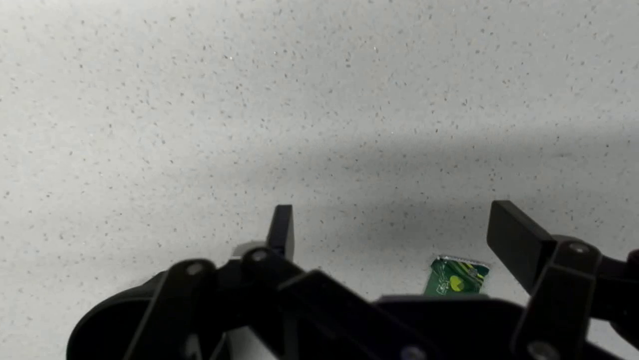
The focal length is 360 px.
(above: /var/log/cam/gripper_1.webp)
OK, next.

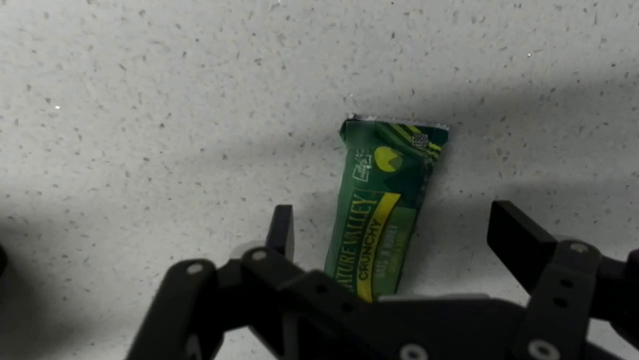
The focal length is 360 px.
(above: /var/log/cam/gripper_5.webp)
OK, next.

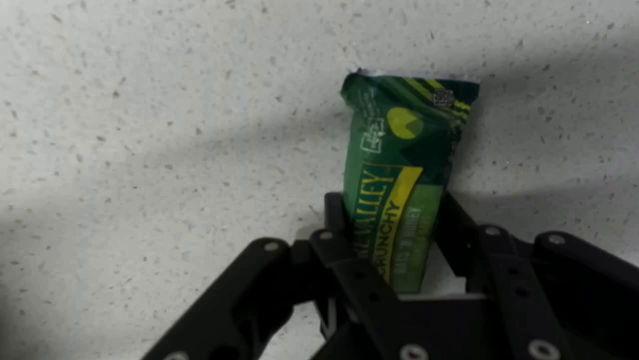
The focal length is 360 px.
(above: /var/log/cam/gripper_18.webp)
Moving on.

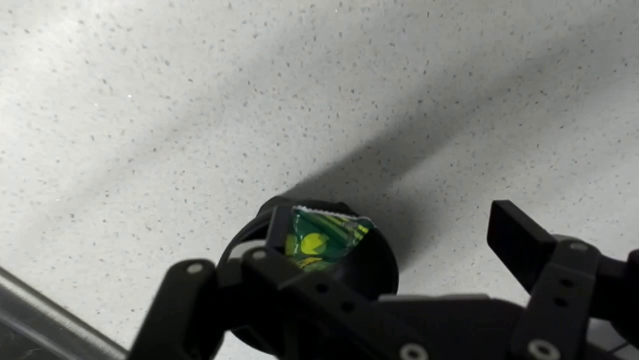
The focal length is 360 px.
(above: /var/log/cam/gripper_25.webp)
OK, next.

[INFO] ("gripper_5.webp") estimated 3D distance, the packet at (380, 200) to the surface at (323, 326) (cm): 10.4
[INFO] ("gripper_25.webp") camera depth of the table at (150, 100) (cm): 24.0
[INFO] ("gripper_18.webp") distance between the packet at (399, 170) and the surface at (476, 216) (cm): 6.6
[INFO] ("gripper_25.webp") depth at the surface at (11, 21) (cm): 21.3
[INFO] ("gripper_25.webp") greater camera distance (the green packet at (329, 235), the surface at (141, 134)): surface at (141, 134)
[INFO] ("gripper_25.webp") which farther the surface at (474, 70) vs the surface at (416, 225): surface at (416, 225)
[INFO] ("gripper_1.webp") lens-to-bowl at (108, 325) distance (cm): 28.3
